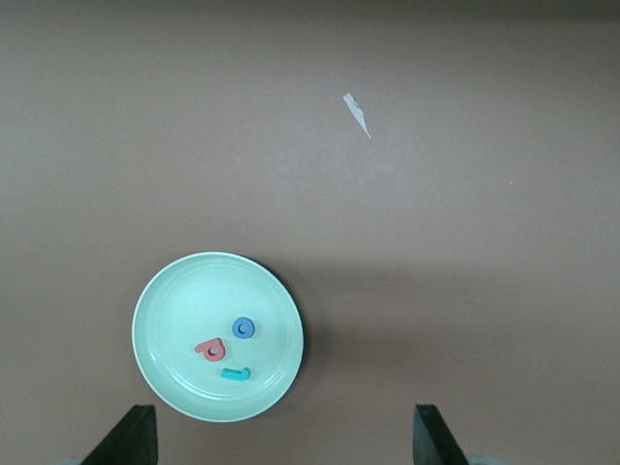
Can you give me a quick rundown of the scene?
A pale mint green plate sits on a plain brownish-grey surface, with three small coloured pieces on it: one red, one blue and one teal. A thin pale sliver lies on the surface further up, and two dark gripper fingers show at the bottom edge.

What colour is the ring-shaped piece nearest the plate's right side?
It is blue.

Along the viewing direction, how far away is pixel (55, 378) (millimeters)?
539 millimeters

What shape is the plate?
The plate is round.

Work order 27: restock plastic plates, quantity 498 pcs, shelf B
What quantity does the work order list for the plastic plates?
498 pcs

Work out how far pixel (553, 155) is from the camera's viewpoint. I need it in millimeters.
467 millimeters

